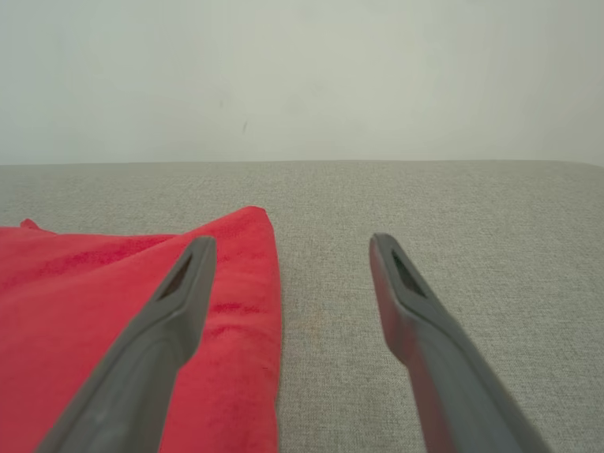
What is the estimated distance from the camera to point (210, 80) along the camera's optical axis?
0.592 meters

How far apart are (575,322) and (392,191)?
191 mm

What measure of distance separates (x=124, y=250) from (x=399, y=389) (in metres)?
0.186

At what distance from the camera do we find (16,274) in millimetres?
233

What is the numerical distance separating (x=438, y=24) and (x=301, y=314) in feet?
1.587

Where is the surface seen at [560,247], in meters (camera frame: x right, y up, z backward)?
(0.202, -0.016, -0.295)

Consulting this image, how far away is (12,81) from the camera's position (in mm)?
612

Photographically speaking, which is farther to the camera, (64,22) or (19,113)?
(19,113)

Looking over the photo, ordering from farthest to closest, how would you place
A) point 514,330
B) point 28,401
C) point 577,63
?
point 577,63 → point 514,330 → point 28,401

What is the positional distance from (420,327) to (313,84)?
0.555 m

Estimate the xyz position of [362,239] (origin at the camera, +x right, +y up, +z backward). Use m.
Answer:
(0.048, -0.010, -0.303)

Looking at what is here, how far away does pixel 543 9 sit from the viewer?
0.513 meters

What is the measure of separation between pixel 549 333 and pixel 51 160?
0.756m

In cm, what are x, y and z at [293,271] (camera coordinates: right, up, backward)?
(-0.6, -3.2, -27.4)

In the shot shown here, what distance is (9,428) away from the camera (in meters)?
0.163

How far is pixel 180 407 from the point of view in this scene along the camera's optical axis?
170mm

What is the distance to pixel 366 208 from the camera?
344 millimetres

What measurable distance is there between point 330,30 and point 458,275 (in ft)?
1.392

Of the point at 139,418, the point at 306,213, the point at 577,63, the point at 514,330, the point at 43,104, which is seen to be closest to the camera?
the point at 139,418

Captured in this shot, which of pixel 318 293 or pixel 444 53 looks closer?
pixel 318 293

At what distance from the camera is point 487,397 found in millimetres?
65

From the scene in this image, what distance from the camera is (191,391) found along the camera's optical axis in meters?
0.175

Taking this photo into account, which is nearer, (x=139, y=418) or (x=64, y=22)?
(x=139, y=418)
